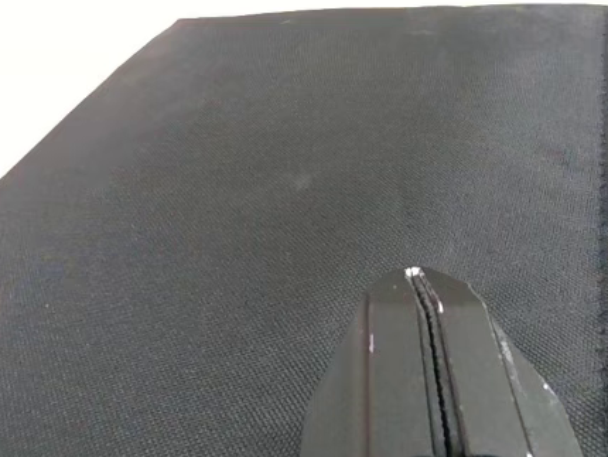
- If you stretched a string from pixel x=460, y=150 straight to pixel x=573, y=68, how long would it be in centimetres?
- approx. 6.8 cm
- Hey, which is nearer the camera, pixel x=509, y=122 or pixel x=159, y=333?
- pixel x=159, y=333
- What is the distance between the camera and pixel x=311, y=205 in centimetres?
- approx. 16.4 cm
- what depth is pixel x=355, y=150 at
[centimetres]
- approx. 18.1 cm
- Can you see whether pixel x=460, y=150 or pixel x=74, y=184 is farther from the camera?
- pixel x=74, y=184
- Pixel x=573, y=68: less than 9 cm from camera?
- no
